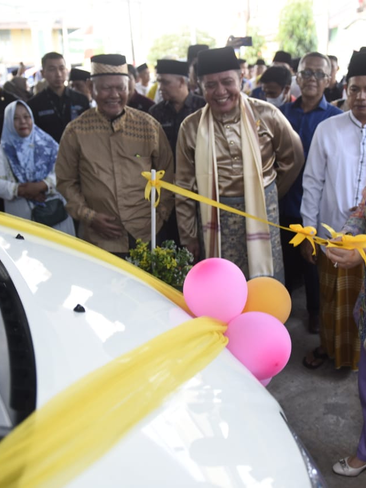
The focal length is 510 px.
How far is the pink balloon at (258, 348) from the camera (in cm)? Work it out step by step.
Endpoints: (235, 317), (284, 367)
Actual span ≈ 22.9 cm
Apparent span = sqrt((284 - 235)^2 + (367 - 317)^2) = 70 px
Distance from the camera = focal length * actual span / apparent span = 510 * 22.9 / 70 = 166.8 cm
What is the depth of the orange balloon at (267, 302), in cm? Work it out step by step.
Endpoints: (247, 292), (291, 304)
Actual span ≈ 18.6 cm
Apparent span = sqrt((291 - 247)^2 + (304 - 292)^2) = 46 px
Distance from the camera = focal length * actual span / apparent span = 510 * 18.6 / 46 = 206.2 cm
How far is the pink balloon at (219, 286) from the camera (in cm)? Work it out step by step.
Endpoints: (222, 258), (222, 322)
Actual span ≈ 22.3 cm
Apparent span = 322 - 258 = 64 px
Distance from the camera = focal length * actual span / apparent span = 510 * 22.3 / 64 = 177.7 cm
